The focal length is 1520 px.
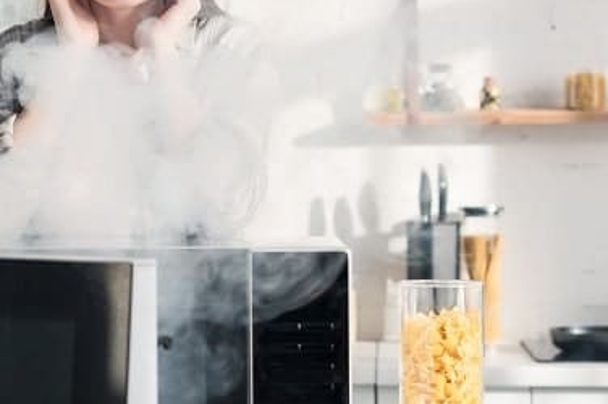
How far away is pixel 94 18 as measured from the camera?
2.05 m

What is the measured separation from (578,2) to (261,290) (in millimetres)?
2237

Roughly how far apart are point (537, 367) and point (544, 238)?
23.3 inches

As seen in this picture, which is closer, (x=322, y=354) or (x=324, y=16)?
(x=322, y=354)

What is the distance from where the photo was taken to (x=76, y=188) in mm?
1688

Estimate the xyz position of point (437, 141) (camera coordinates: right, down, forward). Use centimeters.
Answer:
(31, -14, 356)

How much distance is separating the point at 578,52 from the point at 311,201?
0.71 metres

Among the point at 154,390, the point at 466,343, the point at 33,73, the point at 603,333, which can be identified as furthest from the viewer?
the point at 603,333

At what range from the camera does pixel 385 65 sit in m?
3.65

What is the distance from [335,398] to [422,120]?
2.01m

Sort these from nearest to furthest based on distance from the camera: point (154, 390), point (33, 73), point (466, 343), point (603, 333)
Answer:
point (154, 390), point (466, 343), point (33, 73), point (603, 333)

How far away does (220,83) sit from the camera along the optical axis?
6.09 feet

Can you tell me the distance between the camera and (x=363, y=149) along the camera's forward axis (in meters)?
3.58

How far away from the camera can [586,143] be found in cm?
358

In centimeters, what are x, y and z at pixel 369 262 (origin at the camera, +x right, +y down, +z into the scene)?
(15, 14, 356)

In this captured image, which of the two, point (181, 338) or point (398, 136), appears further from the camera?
point (398, 136)

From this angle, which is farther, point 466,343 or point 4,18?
point 4,18

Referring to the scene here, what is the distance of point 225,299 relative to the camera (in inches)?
58.7

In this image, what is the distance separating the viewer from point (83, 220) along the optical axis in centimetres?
166

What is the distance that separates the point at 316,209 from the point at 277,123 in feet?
0.73

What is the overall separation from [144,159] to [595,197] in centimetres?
206

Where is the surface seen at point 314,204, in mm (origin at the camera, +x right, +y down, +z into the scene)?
(24, 6, 3573)

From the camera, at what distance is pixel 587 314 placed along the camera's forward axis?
3.58 metres
